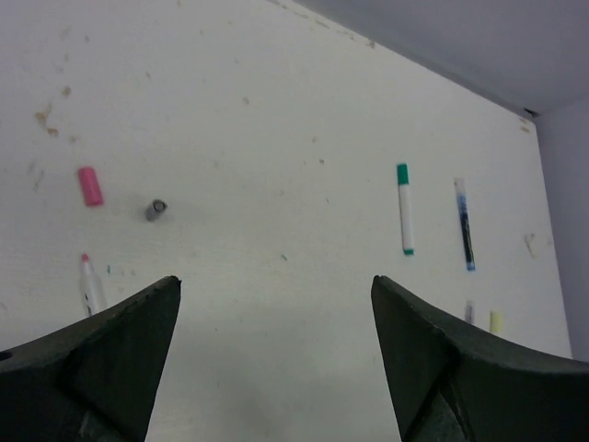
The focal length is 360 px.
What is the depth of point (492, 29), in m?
0.539
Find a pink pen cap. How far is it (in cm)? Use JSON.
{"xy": [86, 174], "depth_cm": 28.2}
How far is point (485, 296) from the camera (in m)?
0.531
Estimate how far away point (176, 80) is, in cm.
34.5
